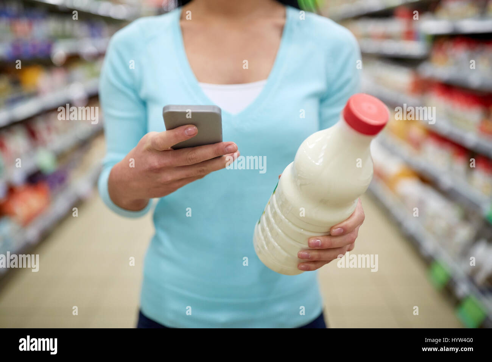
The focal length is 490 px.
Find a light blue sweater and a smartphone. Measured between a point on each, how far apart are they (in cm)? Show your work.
Light blue sweater: pixel (224, 199), depth ≈ 73.1 cm
Smartphone: pixel (196, 119), depth ≈ 52.7 cm
Difference in the image plane ≈ 9.5 cm
Depth difference = 73.1 - 52.7 = 20.4 cm
Distance = sqrt(difference in the image plane^2 + depth difference^2) = sqrt(9.5^2 + 20.4^2) = 22.5 cm
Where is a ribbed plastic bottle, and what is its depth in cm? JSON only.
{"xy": [319, 184], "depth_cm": 51.4}
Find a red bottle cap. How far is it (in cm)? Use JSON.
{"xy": [365, 114], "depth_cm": 47.7}
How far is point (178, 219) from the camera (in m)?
0.765
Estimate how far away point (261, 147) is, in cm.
69.0
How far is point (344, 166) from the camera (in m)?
0.502
